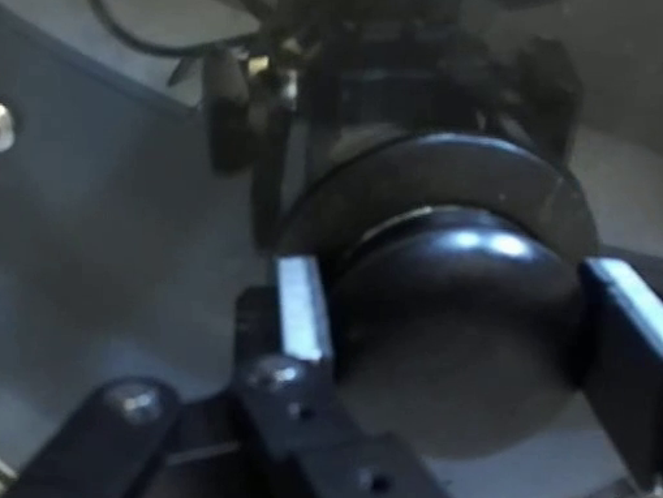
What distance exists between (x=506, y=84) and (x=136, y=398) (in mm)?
106

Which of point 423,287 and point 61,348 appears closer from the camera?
point 423,287

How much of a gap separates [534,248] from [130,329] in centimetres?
9.5

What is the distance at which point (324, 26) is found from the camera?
0.182 m

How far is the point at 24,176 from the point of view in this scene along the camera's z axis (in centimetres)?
19.6

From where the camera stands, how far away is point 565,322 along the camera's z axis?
156mm

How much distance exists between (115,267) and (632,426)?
10.9 centimetres

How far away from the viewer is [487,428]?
0.528ft

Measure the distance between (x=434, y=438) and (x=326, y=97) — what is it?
6.8 centimetres

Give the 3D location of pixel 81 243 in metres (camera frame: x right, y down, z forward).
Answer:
(-0.054, -0.001, 0.201)

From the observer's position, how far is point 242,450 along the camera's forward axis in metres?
0.119

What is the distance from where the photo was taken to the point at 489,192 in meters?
0.161

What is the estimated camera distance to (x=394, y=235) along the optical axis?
0.506 ft

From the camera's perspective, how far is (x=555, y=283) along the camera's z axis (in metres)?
0.153

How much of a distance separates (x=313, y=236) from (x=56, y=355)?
0.077 metres

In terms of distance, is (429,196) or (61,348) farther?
(61,348)

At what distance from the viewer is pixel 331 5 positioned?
18.1cm

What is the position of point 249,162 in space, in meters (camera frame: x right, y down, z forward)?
(-0.017, -0.018, 0.192)

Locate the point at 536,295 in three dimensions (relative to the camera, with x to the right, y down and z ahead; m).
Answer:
(0.032, 0.007, 0.152)
